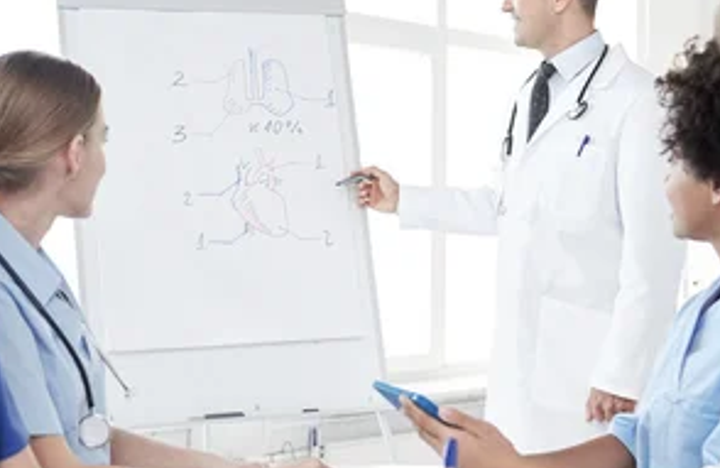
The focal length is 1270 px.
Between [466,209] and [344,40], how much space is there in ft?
2.35

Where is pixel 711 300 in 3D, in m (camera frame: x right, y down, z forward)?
(0.51, 0.10, 1.88)

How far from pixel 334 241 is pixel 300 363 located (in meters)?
0.29

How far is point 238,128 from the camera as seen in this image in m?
2.71

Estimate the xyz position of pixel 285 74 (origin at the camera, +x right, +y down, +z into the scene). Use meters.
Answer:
(-0.17, -0.35, 2.82)

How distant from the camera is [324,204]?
281 centimetres

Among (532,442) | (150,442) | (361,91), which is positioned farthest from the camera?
(361,91)

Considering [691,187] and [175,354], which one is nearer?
[691,187]

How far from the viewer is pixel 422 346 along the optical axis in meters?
4.24

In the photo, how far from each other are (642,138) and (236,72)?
3.30 feet

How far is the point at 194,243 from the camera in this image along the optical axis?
2631 millimetres

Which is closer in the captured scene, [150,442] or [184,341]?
[150,442]

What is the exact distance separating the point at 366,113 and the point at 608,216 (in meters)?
1.14

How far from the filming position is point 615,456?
201cm

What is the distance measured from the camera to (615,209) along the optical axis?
3.15 metres

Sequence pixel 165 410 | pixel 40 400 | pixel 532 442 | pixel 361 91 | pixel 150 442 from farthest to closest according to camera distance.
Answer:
pixel 361 91
pixel 532 442
pixel 165 410
pixel 150 442
pixel 40 400

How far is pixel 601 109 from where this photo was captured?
3.18 m

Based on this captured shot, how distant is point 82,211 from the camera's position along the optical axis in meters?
2.02

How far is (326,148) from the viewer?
2.84 meters

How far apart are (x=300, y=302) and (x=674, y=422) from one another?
1.11 m

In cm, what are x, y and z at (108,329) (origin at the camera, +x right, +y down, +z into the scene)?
(-51, 19, 254)

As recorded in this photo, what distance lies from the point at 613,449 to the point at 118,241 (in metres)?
1.10

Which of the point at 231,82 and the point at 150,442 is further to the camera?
the point at 231,82
